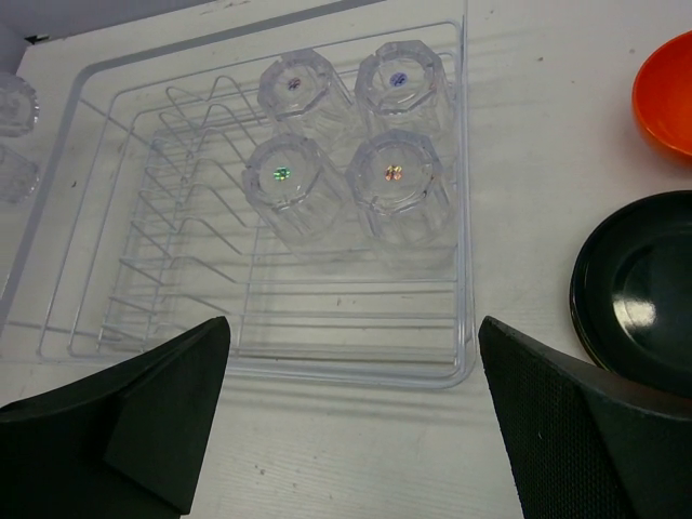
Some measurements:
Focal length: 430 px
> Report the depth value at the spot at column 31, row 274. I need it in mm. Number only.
537
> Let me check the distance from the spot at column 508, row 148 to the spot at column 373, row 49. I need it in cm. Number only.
19.9
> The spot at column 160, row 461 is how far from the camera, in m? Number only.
0.098
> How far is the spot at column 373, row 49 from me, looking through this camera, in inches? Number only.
18.5
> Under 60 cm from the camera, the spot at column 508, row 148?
Yes.
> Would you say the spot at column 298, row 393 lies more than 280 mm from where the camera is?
Yes.
